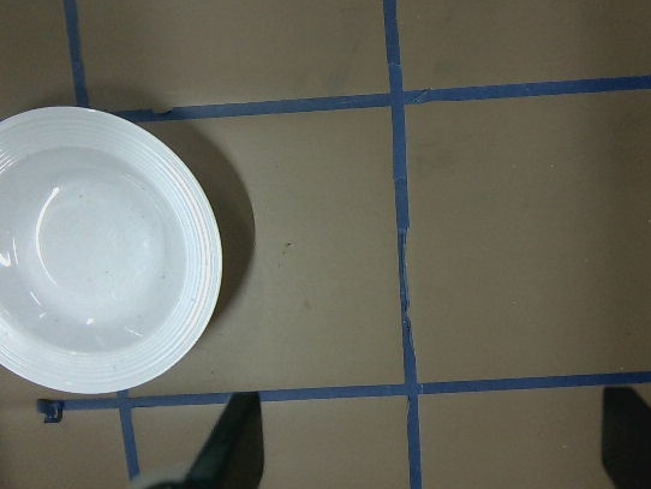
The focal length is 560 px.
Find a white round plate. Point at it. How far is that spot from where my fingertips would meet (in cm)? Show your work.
Where the fingertips would meet: pixel (427, 401), depth ≈ 16.0 cm
White round plate: pixel (96, 249), depth ≈ 45.1 cm
Forward = object depth - fingertip depth = 45.1 - 16.0 = 29.1 cm
Right of the fingertips ≈ -24.6 cm
Down from the fingertips ≈ -1.8 cm
Straight-line distance = √(forward² + right² + down²) = √(29.1² + (-24.6)² + (-1.8)²) = 38.1 cm
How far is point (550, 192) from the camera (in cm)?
44.3
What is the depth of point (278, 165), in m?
0.443
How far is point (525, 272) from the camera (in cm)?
45.3
